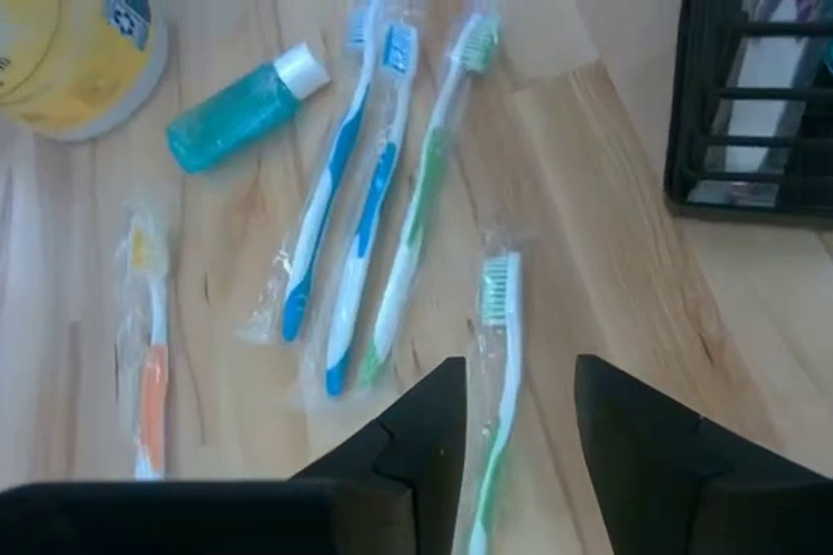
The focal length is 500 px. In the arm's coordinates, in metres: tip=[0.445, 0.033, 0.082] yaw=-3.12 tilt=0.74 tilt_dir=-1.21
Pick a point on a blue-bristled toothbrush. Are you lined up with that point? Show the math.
Blue-bristled toothbrush: at (364, 25)
Going straight down, the gripper lands at: (576, 406)
Offset right in the picture ≈ -0.095 m
Offset up in the picture ≈ 0.197 m
Picture right, in the arm's axes = (cos(yaw), sin(yaw)) = (cos(-3.12), sin(-3.12)) = (-1.000, -0.022)
Picture up, in the arm's axes = (-sin(yaw), cos(yaw)) = (0.022, -1.000)
Move = offset right × picture right + offset up × picture up = -0.095 × (-1.000, -0.022) + 0.197 × (0.022, -1.000) = (0.099, -0.195) m
Target = tip + move = (0.445, 0.033) + (0.099, -0.195) = (0.544, -0.162) m
Distance to move = √(0.099² + (-0.195)²) = 0.219 m
Lined up (within 0.02 m)? 0.219 ≥ 0.02, so no
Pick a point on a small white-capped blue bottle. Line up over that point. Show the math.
Small white-capped blue bottle: at (255, 105)
Going straight down, the gripper lands at: (576, 406)
Offset right in the picture ≈ -0.151 m
Offset up in the picture ≈ 0.153 m
Picture right, in the arm's axes = (cos(yaw), sin(yaw)) = (cos(-3.12), sin(-3.12)) = (-1.000, -0.022)
Picture up, in the arm's axes = (-sin(yaw), cos(yaw)) = (0.022, -1.000)
Move = offset right × picture right + offset up × picture up = -0.151 × (-1.000, -0.022) + 0.153 × (0.022, -1.000) = (0.154, -0.150) m
Target = tip + move = (0.445, 0.033) + (0.154, -0.150) = (0.599, -0.117) m
Distance to move = √(0.154² + (-0.150)²) = 0.215 m
Lined up before moving (within 0.02 m)? 0.215 ≥ 0.02, so no
